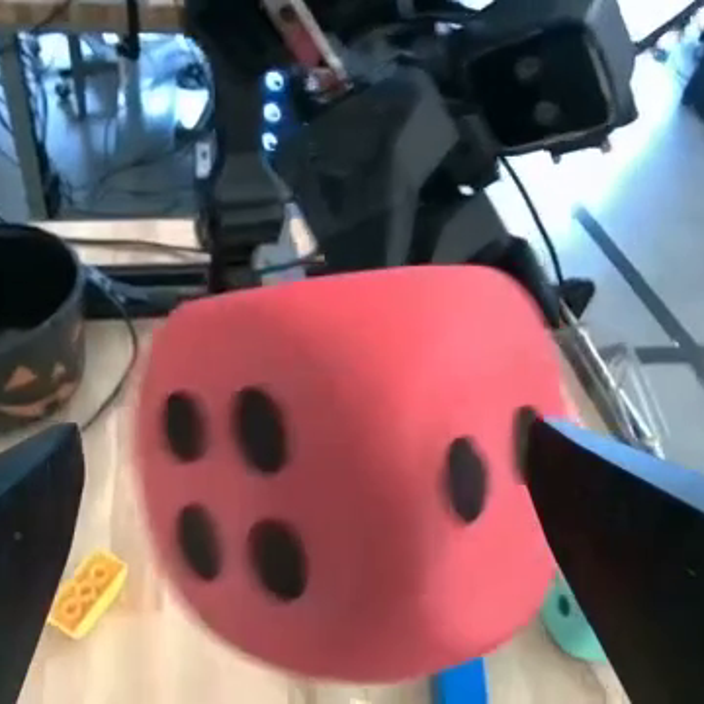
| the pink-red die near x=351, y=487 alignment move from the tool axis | Right by 0.7 centimeters, down by 1.0 centimeters. |
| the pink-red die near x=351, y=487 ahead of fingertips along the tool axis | 0.6 centimeters. |
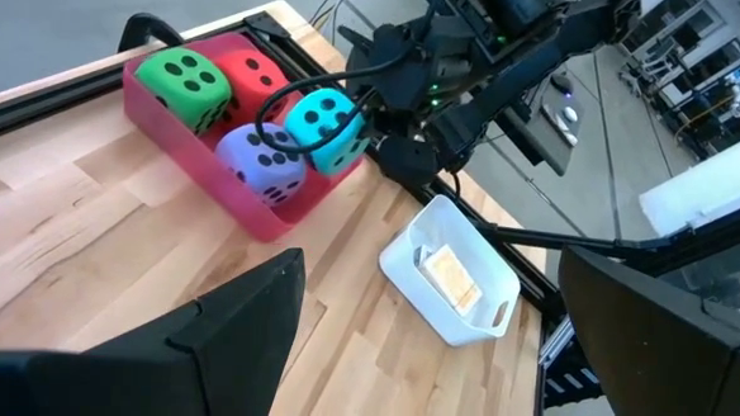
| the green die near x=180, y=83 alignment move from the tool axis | Left by 24.7 centimeters, up by 1.5 centimeters. |
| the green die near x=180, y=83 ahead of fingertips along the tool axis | 35.8 centimeters. |
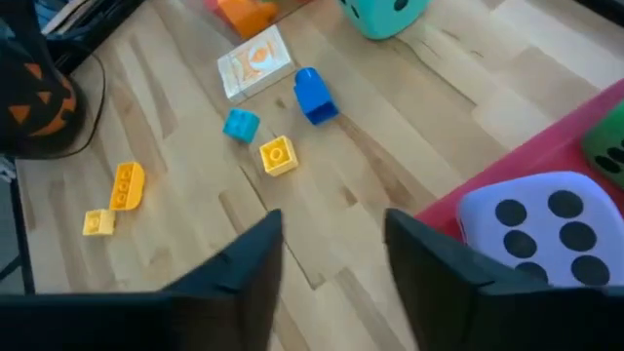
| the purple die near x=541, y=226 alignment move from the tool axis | Right by 12.6 centimeters, down by 4.0 centimeters. |
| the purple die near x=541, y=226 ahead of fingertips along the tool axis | 6.8 centimeters. |
